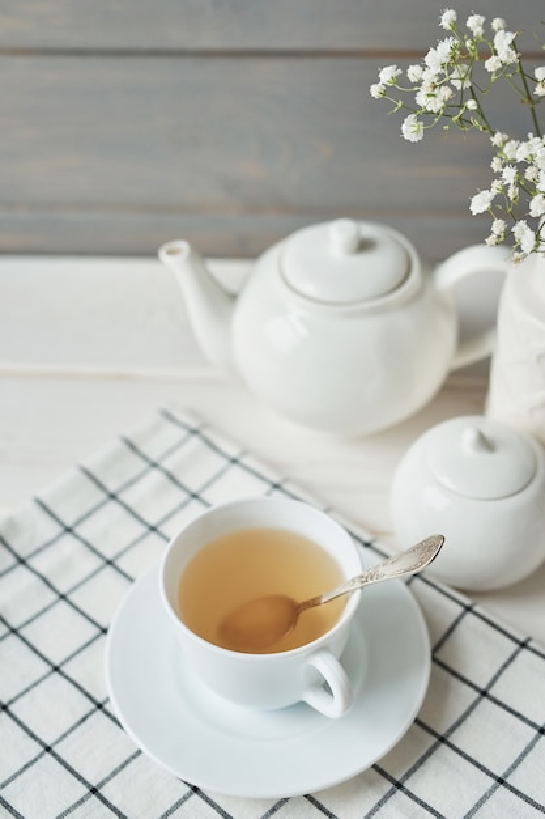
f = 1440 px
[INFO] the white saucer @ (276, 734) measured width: 156 mm
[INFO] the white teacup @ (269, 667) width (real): 95 mm
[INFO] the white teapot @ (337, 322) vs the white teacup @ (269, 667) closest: The white teacup
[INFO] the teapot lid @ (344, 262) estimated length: 75 mm
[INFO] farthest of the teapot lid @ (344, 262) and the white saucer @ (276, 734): The teapot lid
